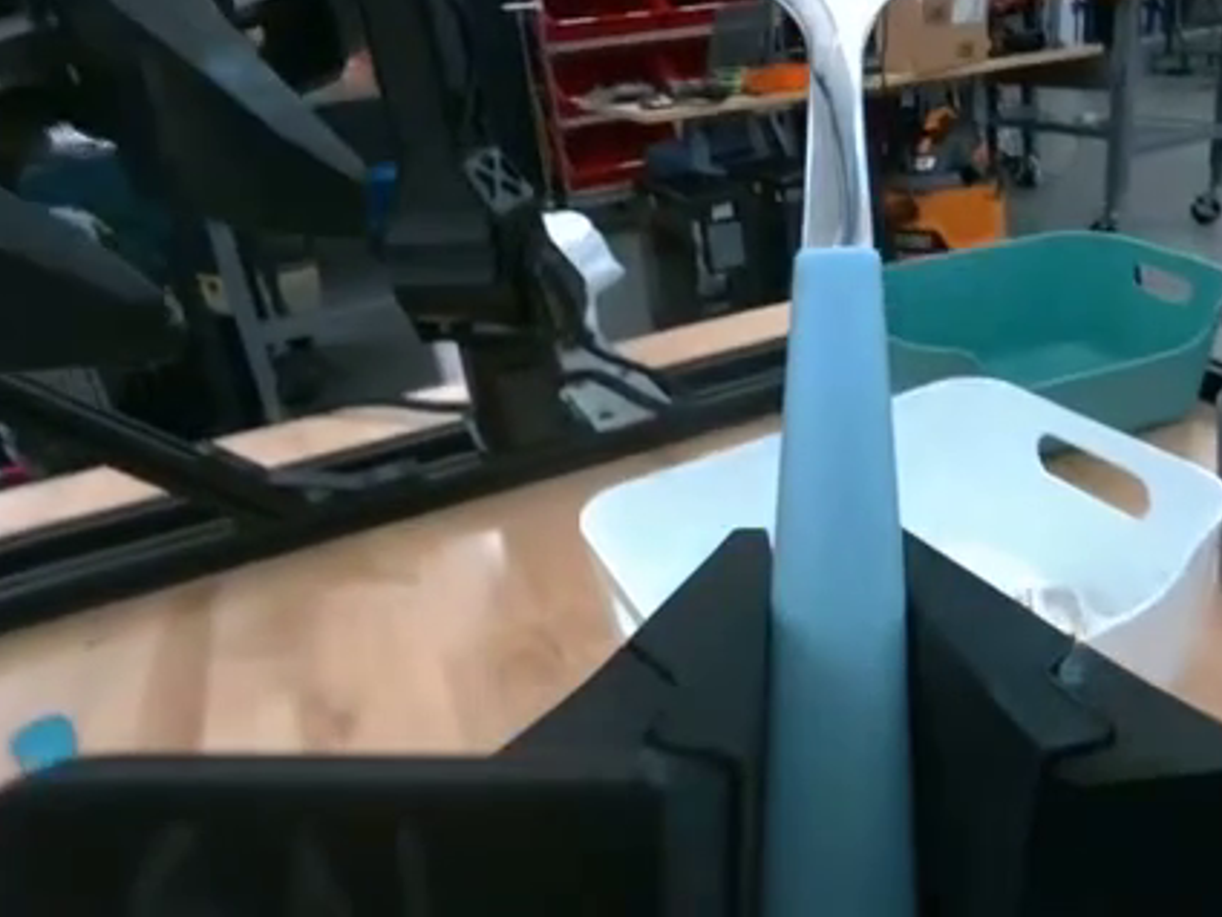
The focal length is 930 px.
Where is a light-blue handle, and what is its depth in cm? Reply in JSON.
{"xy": [837, 811], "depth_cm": 7.4}
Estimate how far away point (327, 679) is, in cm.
38.9
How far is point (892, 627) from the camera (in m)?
0.08
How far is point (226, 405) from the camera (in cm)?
237.6
